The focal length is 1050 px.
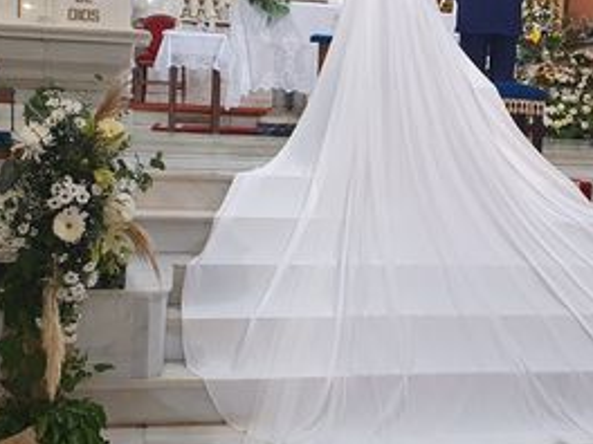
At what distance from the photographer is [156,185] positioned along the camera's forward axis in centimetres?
528

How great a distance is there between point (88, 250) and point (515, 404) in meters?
1.65

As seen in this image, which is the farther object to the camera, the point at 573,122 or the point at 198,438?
the point at 573,122

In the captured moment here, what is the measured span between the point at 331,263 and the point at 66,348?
41.3 inches

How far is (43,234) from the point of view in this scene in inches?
139

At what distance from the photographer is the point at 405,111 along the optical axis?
4.48 m

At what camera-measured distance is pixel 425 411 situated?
12.7 feet

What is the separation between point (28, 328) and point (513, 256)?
72.3 inches

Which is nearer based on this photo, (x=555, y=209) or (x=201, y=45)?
(x=555, y=209)

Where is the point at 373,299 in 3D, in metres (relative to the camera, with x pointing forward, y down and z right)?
(4.02, 0.29, 0.30)

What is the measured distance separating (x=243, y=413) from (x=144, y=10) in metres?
8.77

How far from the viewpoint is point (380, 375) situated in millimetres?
3852

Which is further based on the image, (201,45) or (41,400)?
(201,45)

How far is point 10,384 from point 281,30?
18.5 feet

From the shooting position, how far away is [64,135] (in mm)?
3487

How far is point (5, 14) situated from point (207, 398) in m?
1.84

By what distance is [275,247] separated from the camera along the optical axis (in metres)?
4.62

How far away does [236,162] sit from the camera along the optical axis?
20.7ft

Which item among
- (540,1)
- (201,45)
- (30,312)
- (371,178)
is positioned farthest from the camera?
(540,1)

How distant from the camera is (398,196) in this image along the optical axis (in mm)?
4307

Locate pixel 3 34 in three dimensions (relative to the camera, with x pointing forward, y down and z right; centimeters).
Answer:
(454, -78, -120)

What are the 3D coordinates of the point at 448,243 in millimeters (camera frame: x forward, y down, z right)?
(4185, 86, 604)

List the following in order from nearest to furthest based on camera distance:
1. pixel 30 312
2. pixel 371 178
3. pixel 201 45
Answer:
pixel 30 312 < pixel 371 178 < pixel 201 45
